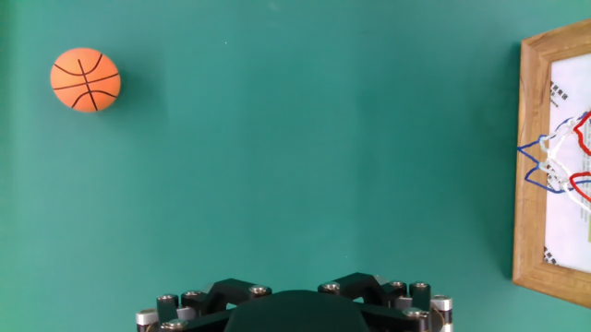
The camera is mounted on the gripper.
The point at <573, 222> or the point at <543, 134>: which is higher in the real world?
point at <573, 222>
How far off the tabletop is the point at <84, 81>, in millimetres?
55
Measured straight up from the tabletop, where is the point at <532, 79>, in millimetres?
16
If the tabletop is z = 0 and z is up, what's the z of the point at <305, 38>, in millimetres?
0
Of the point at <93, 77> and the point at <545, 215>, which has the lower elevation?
point at <545, 215>
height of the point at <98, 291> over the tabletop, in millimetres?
0
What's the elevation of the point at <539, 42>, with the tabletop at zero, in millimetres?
24
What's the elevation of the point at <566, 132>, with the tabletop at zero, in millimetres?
46
